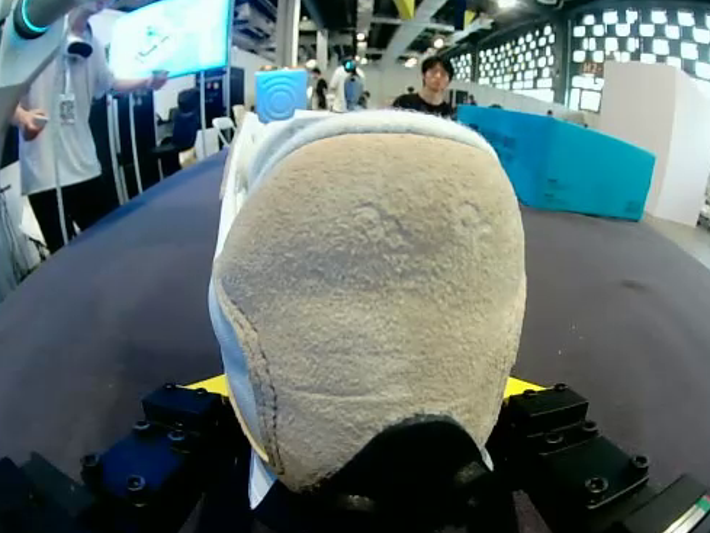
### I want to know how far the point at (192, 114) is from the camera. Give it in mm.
~2453 mm

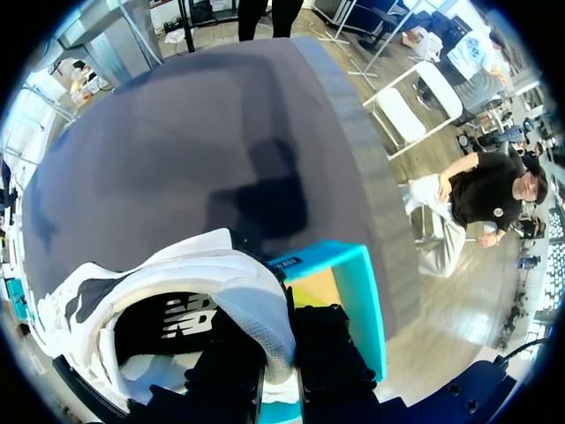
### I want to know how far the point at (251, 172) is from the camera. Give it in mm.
~358 mm

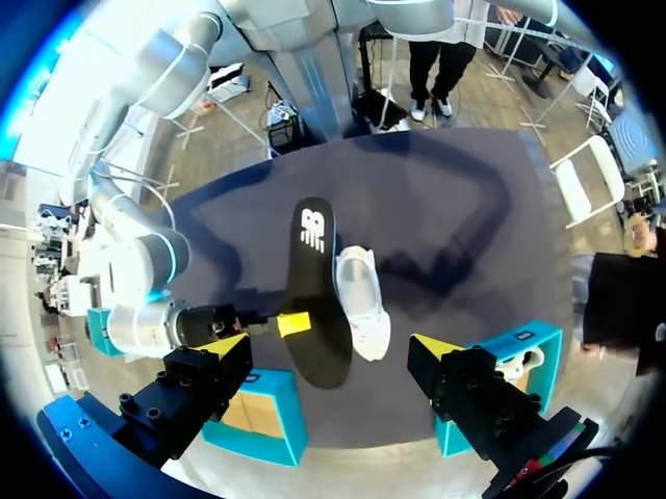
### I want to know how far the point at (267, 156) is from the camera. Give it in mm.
~1497 mm

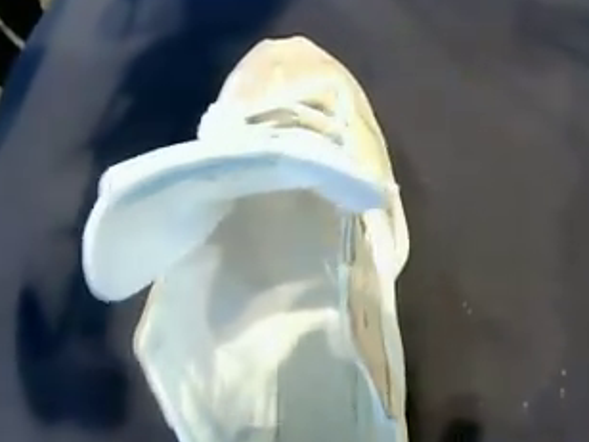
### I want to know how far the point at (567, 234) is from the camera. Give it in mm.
~215 mm

